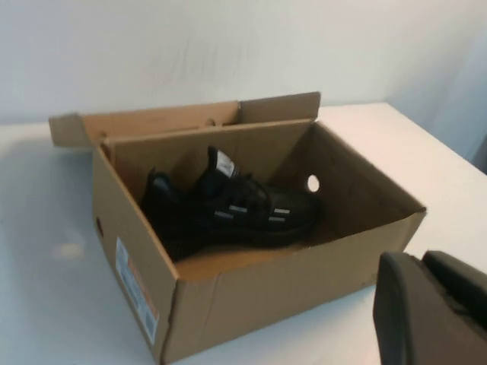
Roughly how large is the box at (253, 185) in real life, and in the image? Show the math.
Physical span ~ 33.8 cm
Endpoints: (102, 244), (351, 147)
Span in pixels = sqrt((351 - 102)**2 + (244 - 147)**2) = 267 px
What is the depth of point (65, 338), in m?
0.445
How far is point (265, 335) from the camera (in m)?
0.497
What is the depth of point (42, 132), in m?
0.715
